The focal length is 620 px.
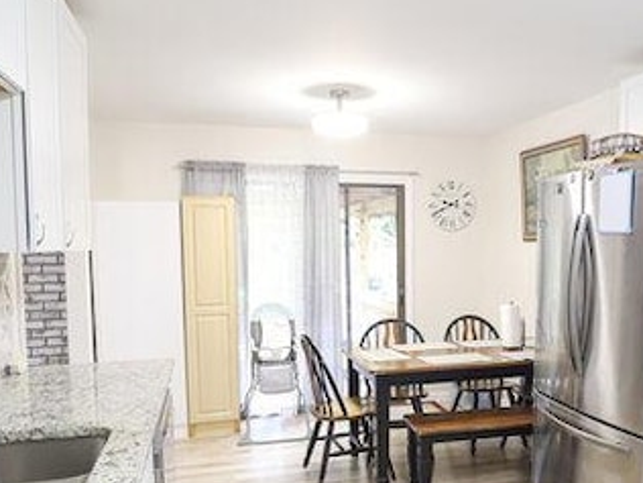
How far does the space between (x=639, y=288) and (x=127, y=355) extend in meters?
3.59

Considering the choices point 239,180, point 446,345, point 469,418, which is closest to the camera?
point 469,418

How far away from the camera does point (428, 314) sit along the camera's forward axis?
5.61 metres

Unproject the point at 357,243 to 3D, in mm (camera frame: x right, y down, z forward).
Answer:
(355, 32, 5729)

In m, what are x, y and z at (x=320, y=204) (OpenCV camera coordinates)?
(0.02, -0.29, 5.33)

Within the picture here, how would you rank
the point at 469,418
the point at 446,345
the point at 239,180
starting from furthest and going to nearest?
the point at 239,180 > the point at 446,345 > the point at 469,418

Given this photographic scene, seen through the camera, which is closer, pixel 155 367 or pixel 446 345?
pixel 155 367

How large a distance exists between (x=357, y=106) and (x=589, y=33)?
1.88 meters

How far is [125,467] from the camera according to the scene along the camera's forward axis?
1.54 meters

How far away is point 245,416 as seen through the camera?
5.17 metres

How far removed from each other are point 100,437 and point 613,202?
2078mm

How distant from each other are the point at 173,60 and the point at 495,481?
303cm

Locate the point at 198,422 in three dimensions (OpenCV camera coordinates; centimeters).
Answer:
(-91, 139, 479)

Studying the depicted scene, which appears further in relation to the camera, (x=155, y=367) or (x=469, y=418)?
(x=469, y=418)

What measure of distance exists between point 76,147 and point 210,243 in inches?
90.8

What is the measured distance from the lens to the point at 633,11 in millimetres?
2572

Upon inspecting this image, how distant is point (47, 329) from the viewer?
12.6 feet

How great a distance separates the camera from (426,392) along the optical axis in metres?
4.73

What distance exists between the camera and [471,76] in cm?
365

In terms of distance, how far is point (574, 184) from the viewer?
2.75m

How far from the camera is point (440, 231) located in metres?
5.65

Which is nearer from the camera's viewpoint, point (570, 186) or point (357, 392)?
point (570, 186)

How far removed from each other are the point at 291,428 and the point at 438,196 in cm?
243
